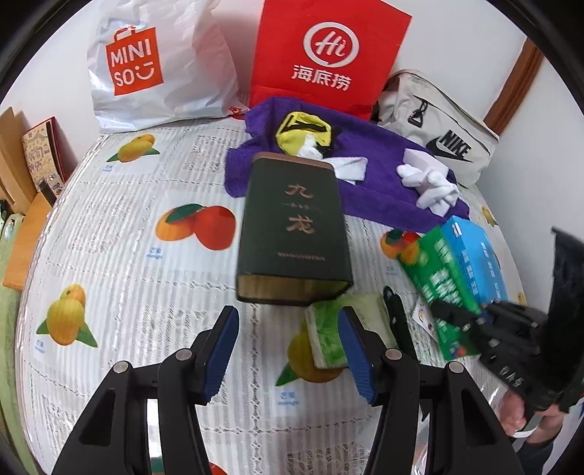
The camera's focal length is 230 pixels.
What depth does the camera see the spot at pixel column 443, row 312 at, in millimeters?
151mm
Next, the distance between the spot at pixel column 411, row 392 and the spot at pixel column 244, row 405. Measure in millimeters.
133mm
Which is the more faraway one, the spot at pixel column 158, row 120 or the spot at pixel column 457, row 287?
The spot at pixel column 158, row 120
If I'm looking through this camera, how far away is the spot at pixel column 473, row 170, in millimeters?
371mm
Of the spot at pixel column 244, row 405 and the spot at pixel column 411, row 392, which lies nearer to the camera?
The spot at pixel column 411, row 392
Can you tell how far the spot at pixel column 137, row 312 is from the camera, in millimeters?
155mm
